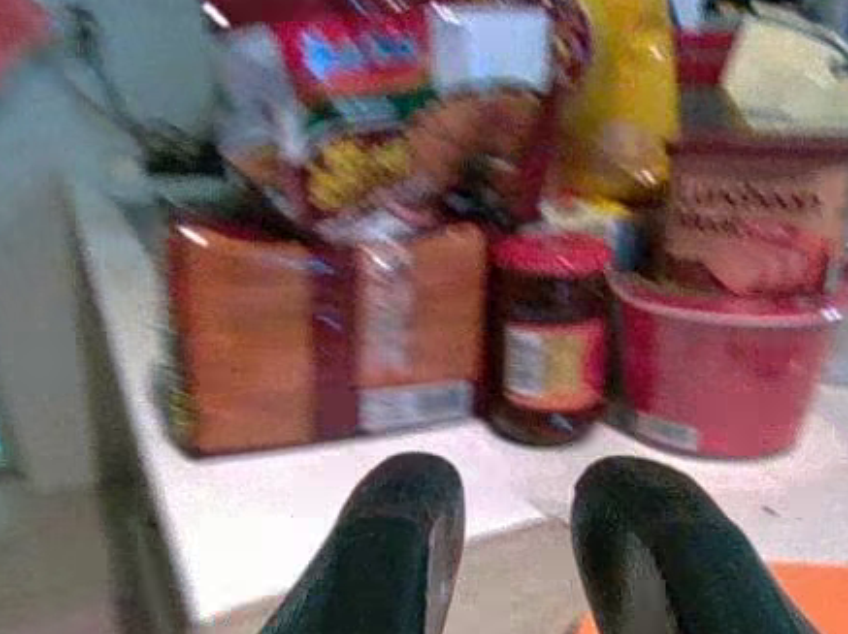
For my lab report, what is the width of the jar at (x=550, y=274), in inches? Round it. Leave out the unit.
2
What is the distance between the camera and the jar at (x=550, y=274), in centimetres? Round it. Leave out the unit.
40
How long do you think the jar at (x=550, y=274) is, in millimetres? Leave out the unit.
115
